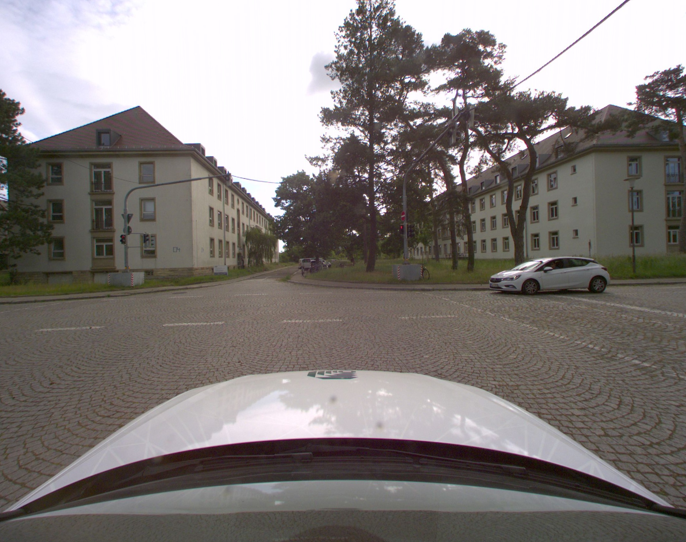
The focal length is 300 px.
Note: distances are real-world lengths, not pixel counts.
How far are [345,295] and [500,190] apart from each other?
1710 inches

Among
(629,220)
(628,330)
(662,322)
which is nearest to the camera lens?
(628,330)

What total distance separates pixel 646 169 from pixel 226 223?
4697cm

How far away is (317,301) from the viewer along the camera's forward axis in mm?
10656

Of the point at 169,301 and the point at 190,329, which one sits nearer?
the point at 190,329

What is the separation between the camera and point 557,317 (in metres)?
7.67

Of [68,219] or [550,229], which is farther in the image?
[550,229]

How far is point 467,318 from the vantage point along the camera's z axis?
7454 millimetres

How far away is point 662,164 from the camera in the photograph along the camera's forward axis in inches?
1238

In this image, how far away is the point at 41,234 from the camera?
24.0 metres

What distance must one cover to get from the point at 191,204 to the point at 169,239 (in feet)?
12.8

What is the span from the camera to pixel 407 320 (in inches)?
292

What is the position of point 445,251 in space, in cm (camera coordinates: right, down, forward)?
(2213, -433, 6633)

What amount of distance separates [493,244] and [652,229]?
60.8ft

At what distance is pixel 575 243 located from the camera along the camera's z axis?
33.8 metres

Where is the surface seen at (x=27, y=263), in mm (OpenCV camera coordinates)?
(-29367, -633, 25962)

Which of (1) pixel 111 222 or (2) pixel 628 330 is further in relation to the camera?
(1) pixel 111 222

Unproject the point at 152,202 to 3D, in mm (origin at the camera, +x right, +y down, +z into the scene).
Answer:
(-18383, -6482, 27222)

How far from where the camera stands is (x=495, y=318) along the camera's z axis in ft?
25.0

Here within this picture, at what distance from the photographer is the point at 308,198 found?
33855mm

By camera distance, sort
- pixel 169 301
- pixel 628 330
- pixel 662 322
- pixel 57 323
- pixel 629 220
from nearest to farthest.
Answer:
1. pixel 628 330
2. pixel 662 322
3. pixel 57 323
4. pixel 169 301
5. pixel 629 220

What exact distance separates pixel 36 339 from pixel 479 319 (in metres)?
9.96

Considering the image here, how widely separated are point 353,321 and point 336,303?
2.80m
